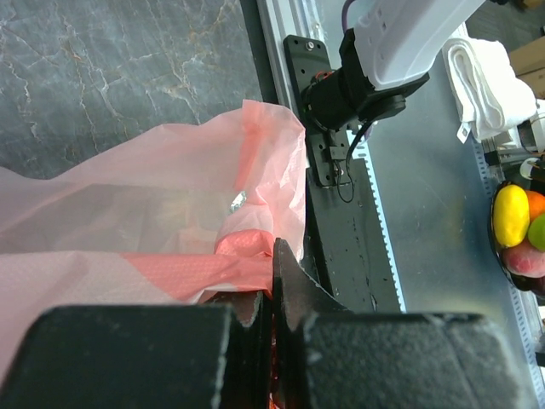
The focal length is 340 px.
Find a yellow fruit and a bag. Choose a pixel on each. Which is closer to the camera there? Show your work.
Yellow fruit: pixel (512, 208), depth ≈ 59.6 cm
Bag: pixel (139, 226), depth ≈ 30.4 cm
Compare the depths: 30.4 < 59.6
Closer to the camera: bag
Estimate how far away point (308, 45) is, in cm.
43.5
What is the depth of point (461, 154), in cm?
64.8
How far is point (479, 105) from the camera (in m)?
0.645
